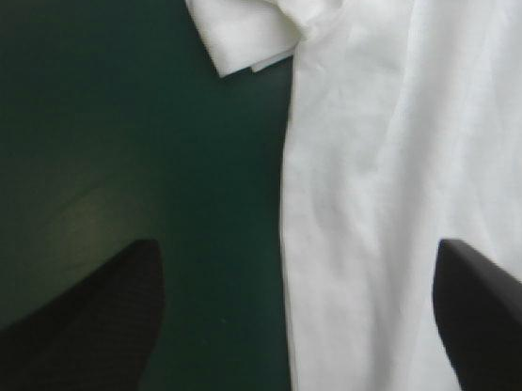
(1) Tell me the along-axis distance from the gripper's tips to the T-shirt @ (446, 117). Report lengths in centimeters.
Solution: About 11.3 centimeters.
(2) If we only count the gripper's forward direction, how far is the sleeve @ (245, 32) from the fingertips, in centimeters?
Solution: About 12.3 centimeters.
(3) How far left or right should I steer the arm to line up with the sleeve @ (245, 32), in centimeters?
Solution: Left 2.5 centimeters.
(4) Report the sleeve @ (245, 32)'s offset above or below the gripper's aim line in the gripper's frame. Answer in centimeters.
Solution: Up 4.6 centimeters.
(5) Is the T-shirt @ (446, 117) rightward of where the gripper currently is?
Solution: Yes.
